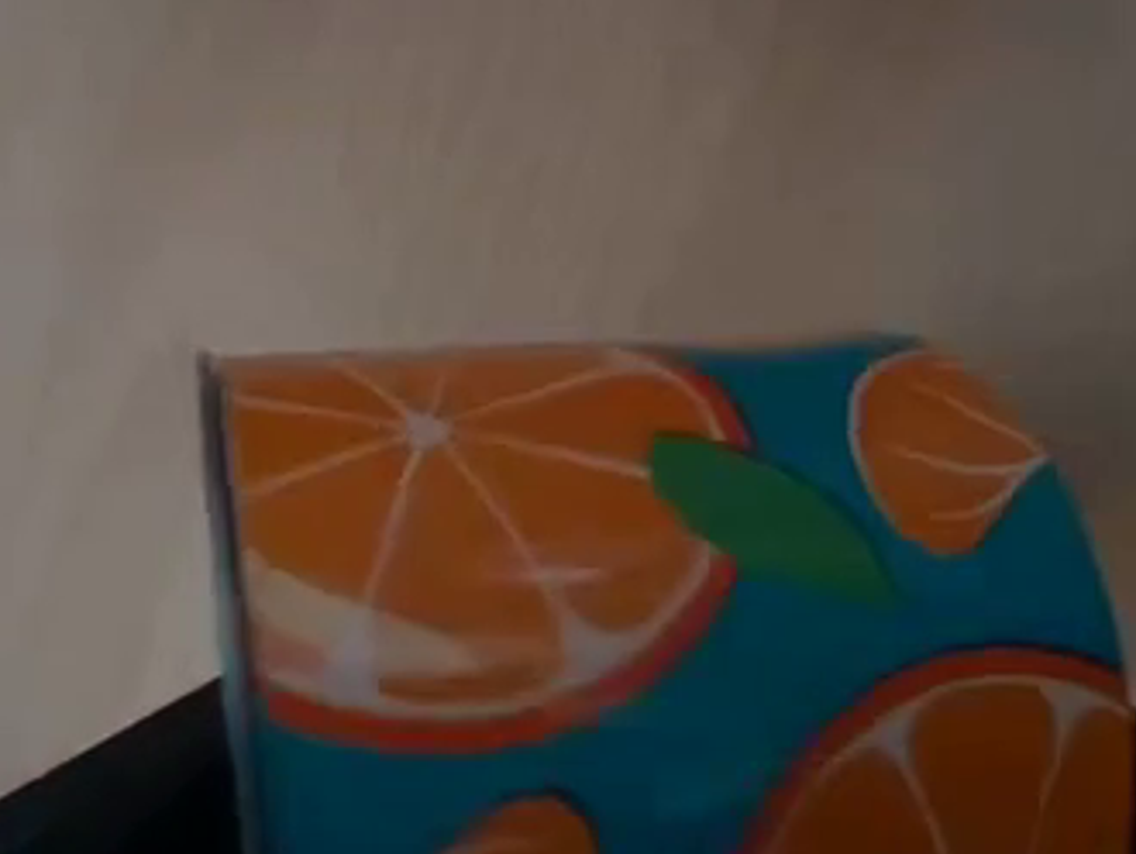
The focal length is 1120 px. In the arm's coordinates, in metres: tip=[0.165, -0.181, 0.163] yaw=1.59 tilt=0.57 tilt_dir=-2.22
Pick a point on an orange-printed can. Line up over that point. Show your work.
Orange-printed can: at (669, 724)
Where the gripper would land: (654, 704)
Offset right in the image ≈ 0.016 m
Offset up in the image ≈ 0.006 m
Image right, in the arm's axes = (cos(yaw), sin(yaw)) = (cos(1.59), sin(1.59)) = (-0.019, 1.000)
Image up, in the arm's axes = (-sin(yaw), cos(yaw)) = (-1.000, -0.019)
Move = offset right × image right + offset up × image up = 0.016 × (-0.019, 1.000) + 0.006 × (-1.000, -0.019) = (-0.006, 0.016) m
Goal = tip + move = (0.165, -0.181) + (-0.006, 0.016) = (0.159, -0.165) m
Length of the move = √((-0.006)² + 0.016²) = 0.017 m
Already lined up (within 0.02 m)? 0.017 < 0.02, so yes
